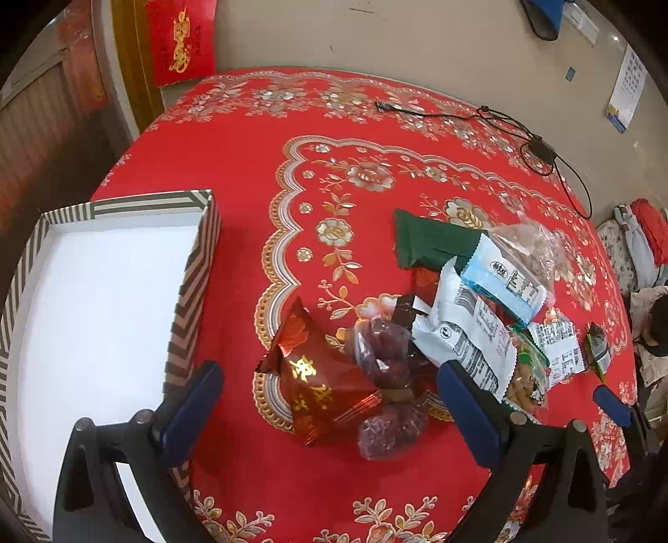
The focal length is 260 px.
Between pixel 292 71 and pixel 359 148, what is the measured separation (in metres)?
0.31

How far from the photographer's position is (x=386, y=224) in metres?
0.20

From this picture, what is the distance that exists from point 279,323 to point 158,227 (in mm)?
129

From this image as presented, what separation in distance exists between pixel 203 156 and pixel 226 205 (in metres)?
0.09

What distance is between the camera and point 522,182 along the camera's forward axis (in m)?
0.29

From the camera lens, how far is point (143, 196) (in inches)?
5.62

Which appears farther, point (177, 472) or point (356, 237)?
point (356, 237)

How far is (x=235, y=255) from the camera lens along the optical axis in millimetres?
174

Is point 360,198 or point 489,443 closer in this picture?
point 489,443

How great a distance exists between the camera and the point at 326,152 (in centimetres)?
23.8

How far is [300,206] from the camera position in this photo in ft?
0.66

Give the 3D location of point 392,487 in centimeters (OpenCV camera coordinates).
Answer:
(3.8, 12.2, 11.8)

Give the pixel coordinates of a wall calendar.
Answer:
(626, 92)

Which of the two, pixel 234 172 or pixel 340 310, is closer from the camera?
pixel 340 310

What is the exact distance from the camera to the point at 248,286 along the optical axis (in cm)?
16.5

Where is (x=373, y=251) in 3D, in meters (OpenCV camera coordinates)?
(0.033, -0.028, 0.190)

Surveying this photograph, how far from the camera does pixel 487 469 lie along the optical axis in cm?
12.4

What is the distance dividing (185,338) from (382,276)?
0.14m
